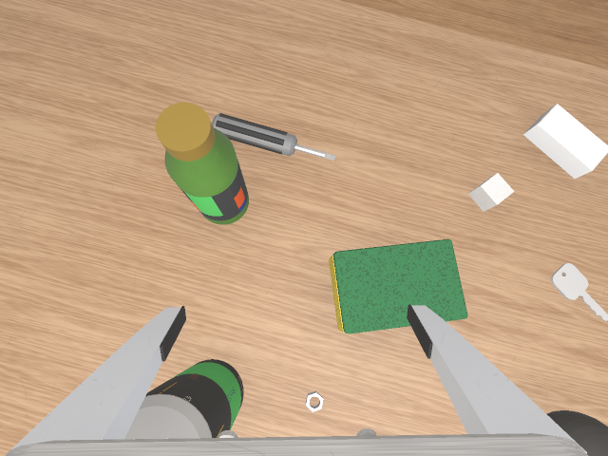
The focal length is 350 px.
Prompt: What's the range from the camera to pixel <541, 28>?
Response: 50.8 inches from the camera.

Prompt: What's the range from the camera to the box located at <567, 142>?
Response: 13.1 inches from the camera.

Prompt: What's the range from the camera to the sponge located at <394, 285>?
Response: 11.0 inches from the camera.

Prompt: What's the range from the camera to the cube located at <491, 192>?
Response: 12.5 inches from the camera.

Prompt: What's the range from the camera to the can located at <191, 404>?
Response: 6.6 inches from the camera.

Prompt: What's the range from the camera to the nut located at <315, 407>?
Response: 11.3 inches from the camera.

